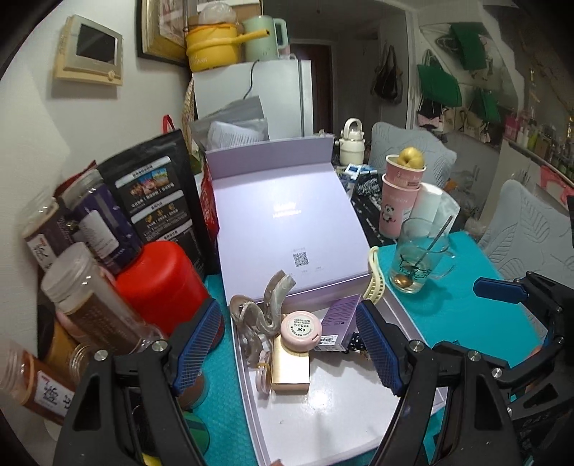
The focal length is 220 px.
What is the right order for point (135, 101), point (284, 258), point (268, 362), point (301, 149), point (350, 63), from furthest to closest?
point (350, 63), point (135, 101), point (301, 149), point (284, 258), point (268, 362)

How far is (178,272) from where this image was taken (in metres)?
0.215

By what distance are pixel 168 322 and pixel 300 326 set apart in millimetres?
154

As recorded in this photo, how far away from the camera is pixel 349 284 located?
0.307m

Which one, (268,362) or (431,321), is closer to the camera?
(268,362)

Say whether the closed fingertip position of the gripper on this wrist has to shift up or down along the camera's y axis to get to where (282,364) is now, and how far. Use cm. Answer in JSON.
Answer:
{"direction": "down", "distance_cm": 10.6}

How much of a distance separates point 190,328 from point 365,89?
9.851 feet

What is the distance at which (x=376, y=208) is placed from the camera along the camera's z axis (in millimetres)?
568

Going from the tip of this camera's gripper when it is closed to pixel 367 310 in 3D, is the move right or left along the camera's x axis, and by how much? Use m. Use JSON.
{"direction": "right", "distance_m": 0.041}

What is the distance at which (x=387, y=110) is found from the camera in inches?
71.88

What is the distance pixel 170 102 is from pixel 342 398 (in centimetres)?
101.1

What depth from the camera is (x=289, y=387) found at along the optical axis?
0.705 ft

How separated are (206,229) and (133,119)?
16.80 inches

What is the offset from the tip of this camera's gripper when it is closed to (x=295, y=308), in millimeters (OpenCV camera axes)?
(14, 60, 175)

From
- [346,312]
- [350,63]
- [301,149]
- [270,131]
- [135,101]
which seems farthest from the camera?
[350,63]

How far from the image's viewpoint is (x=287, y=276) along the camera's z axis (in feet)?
0.850

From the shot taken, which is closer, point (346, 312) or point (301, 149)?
point (346, 312)

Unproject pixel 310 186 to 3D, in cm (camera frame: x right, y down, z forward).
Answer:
(4.2, -9.4, 36.5)

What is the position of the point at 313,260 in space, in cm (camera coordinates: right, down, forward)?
(3.9, 2.6, 30.8)

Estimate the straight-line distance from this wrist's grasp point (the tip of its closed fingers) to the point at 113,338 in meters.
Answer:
0.159

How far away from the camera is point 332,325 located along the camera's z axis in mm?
264

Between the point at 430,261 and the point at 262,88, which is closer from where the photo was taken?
the point at 430,261

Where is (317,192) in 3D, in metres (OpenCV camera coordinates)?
(0.053, -0.083, 0.361)

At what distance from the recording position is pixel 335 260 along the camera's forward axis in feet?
1.018

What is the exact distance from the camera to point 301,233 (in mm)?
325

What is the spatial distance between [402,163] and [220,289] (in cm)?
41.2

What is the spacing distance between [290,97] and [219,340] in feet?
3.042
